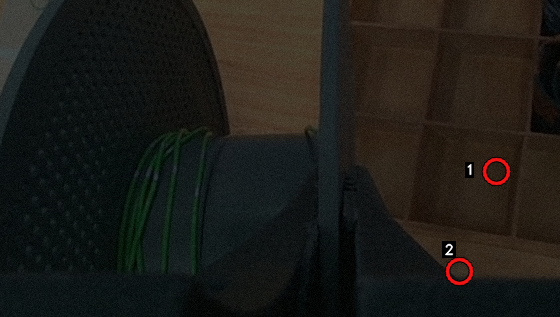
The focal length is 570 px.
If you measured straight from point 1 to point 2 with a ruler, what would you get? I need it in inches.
roughly 3.6 inches
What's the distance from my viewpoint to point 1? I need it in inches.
roughly 18.7 inches
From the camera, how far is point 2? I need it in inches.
roughly 18.7 inches
